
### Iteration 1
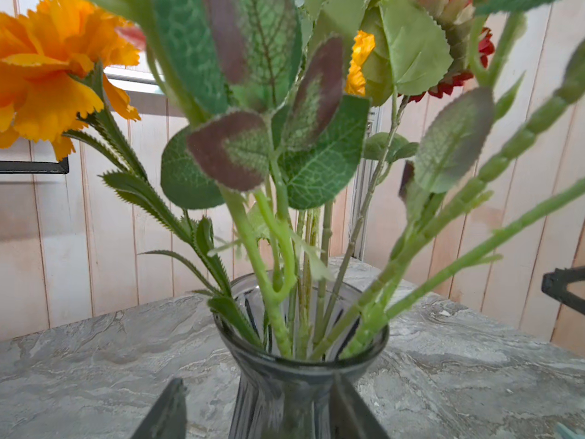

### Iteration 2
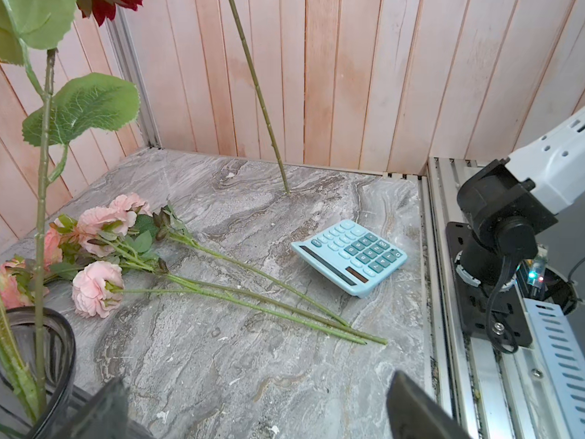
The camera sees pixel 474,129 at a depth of 26 inches.
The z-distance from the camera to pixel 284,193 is 24 inches.
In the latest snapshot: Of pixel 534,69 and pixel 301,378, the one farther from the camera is pixel 534,69.
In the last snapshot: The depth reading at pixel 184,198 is 24 inches.
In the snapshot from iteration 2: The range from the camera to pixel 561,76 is 23 inches.
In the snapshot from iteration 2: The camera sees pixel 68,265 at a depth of 17 inches.
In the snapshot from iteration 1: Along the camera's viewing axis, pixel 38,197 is 16 inches out.
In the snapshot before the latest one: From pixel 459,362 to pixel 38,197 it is 26 inches.
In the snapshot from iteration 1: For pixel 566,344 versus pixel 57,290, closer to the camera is pixel 57,290.
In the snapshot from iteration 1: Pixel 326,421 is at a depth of 6 inches.
